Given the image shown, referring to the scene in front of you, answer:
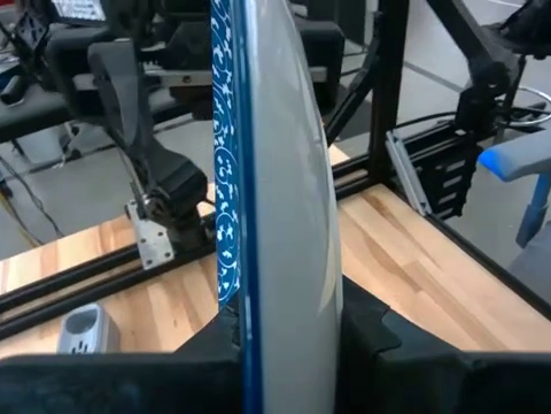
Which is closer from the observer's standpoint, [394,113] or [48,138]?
[394,113]

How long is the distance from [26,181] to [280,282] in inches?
113.08

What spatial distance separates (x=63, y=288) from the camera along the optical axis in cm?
56.9

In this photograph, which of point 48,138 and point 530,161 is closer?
point 530,161

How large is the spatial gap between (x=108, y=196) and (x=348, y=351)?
2347mm

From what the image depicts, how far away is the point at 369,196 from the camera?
66.7 centimetres

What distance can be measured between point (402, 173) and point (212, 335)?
2.021 feet

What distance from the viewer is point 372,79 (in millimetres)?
542

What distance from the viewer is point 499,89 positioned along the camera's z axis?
0.67 meters

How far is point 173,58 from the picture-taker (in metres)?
0.25

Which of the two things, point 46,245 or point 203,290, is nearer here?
point 203,290

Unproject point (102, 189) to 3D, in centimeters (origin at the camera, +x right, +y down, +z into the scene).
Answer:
(-106.7, -11.0, 225.2)

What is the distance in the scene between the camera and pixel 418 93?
265.1 centimetres

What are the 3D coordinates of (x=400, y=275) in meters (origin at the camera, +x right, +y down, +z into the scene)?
(0.177, 0.098, 0.536)

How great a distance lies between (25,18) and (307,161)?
54.9cm

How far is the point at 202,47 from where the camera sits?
25.2 cm

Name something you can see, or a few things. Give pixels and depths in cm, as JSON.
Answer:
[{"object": "speckled plate", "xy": [276, 173], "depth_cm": 6.8}]

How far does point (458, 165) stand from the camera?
2.402 feet
